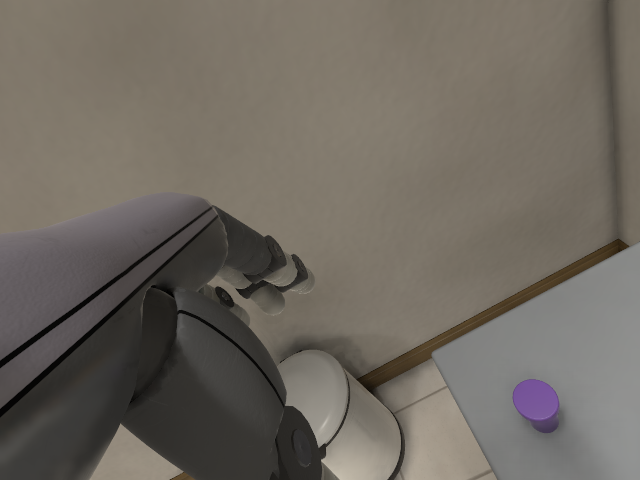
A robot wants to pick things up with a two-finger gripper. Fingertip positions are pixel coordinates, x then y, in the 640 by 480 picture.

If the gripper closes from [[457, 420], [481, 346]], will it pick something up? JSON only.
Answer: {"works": false, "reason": "misses"}

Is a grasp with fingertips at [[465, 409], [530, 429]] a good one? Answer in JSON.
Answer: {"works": false, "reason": "finger_hits_object"}

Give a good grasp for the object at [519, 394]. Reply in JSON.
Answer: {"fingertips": [[504, 423], [582, 407]]}

